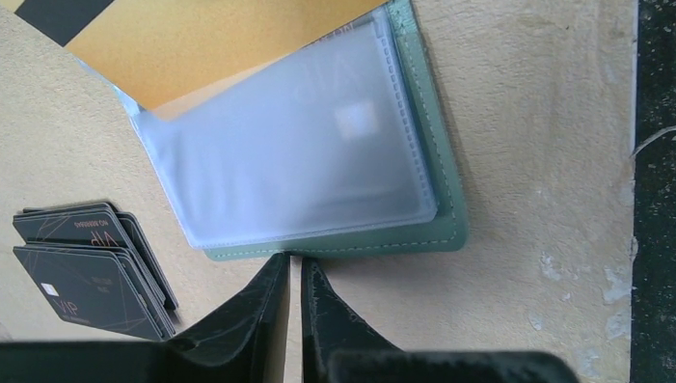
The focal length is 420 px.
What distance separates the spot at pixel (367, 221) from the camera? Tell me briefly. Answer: Close to 5 in.
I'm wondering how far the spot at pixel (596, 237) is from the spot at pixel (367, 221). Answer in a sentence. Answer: My estimate is 2 in.
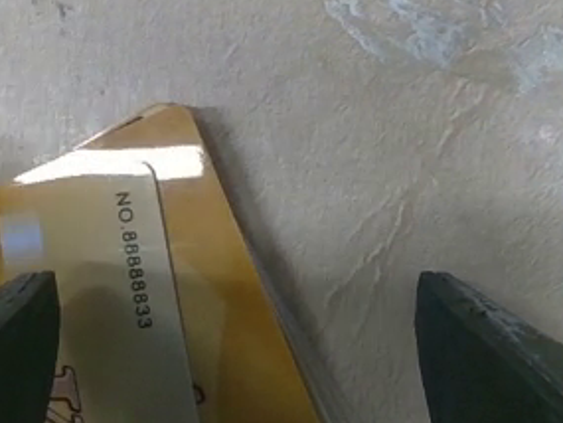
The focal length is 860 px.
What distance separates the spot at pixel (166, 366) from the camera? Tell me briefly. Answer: Close to 6 in.
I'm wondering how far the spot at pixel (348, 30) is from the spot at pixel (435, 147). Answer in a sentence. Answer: My estimate is 1 in.
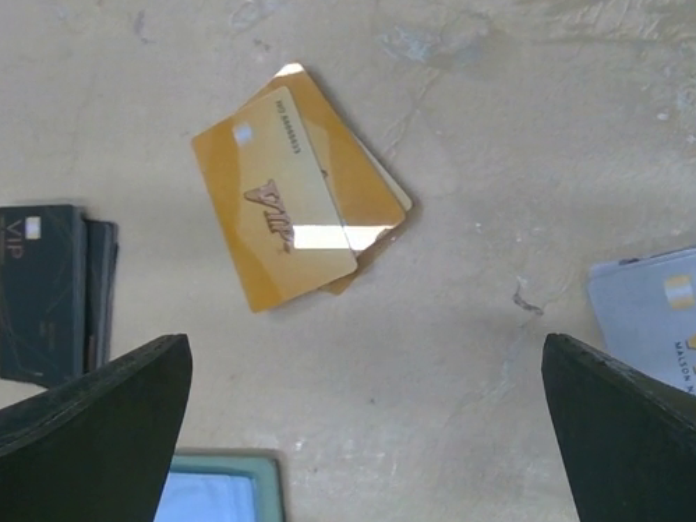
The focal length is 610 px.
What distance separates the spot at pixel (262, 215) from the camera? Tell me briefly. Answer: Close to 10 in.
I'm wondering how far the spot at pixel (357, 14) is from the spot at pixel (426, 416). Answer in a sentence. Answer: My estimate is 7 in.
